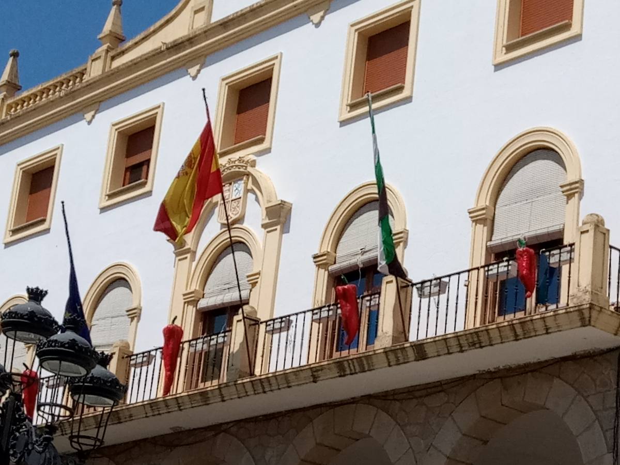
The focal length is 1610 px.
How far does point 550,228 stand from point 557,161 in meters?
0.93

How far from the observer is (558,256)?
19.3 m

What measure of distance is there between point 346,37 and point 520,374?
6.99 metres

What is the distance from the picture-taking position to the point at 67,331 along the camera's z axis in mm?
15281

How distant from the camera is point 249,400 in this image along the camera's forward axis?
2186cm

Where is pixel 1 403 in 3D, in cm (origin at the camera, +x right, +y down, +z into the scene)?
(-339, 188, 1767)

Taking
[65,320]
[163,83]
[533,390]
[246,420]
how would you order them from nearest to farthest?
1. [65,320]
2. [533,390]
3. [246,420]
4. [163,83]

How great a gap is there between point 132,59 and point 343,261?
7.27 meters

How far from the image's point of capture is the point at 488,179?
21047 millimetres

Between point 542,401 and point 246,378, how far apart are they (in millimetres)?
4361

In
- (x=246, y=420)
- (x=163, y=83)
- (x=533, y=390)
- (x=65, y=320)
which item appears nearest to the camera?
(x=65, y=320)

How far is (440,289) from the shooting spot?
2077cm

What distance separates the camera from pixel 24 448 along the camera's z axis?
14938 mm

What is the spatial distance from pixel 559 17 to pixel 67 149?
11.2 metres

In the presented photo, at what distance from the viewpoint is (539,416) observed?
21172 millimetres

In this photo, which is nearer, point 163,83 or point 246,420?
point 246,420

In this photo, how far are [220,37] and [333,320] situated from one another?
21.3 feet

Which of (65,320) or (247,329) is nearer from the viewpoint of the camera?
(65,320)

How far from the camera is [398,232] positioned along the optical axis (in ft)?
72.1

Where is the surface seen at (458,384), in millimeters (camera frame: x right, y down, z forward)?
(1852, 1898, 20109)

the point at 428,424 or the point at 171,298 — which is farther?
the point at 171,298

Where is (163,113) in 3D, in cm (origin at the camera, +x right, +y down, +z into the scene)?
(-249, -202, 2723)

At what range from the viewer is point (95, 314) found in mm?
27047
